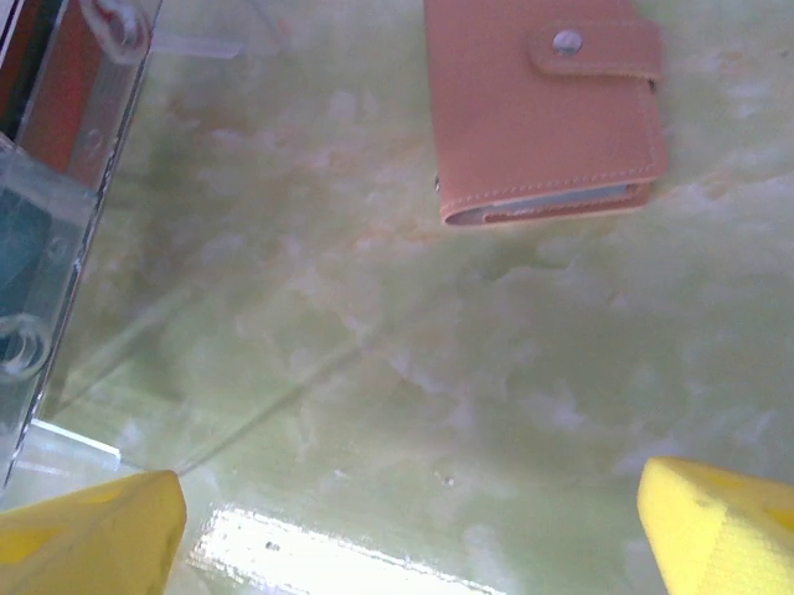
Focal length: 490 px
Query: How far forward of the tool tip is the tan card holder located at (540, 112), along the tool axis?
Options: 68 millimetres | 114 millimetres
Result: 114 millimetres
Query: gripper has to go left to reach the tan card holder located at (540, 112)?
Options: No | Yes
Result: No
